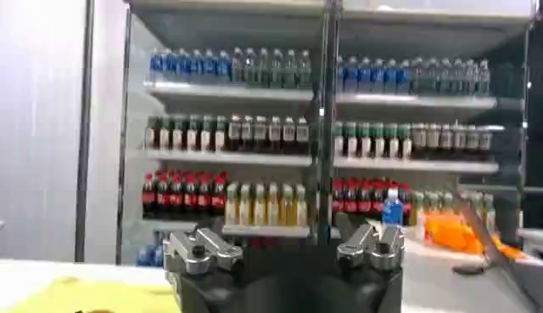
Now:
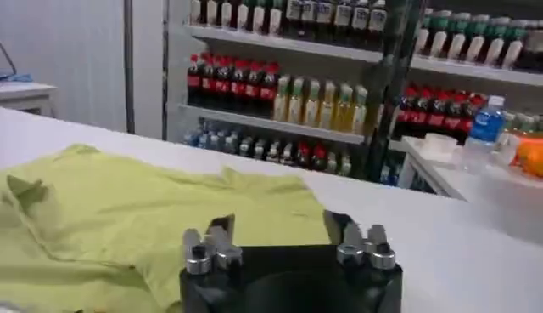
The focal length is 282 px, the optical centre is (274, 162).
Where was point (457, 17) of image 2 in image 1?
[361, 126]
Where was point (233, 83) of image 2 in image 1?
[186, 195]
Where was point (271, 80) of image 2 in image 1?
[220, 189]
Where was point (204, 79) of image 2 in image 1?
[159, 194]
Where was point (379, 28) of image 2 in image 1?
[305, 139]
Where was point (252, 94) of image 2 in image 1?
[204, 204]
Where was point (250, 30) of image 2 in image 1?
[199, 149]
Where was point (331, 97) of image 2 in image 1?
[275, 197]
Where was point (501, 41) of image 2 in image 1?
[396, 140]
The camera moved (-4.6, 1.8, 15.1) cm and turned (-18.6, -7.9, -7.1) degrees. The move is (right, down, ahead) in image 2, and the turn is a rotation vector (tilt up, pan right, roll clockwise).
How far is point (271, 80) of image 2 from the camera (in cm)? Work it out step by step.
Match in image 1: (220, 189)
Lens distortion: small
Without the rotation = (220, 189) rotated by (18.6, 7.9, 7.1) degrees = (262, 92)
Parallax in y = 92 − 80 = 12 px
Pixels from centre = 92 − 162 = -70 px
Depth = (focal length × move down − pixels from centre × move ahead) / parallax = (282 × 1.8 − (-70) × 15.1) / 12 = (507.6 − (-1057)) / 12 = 1564.6 / 12 = 130.4 cm
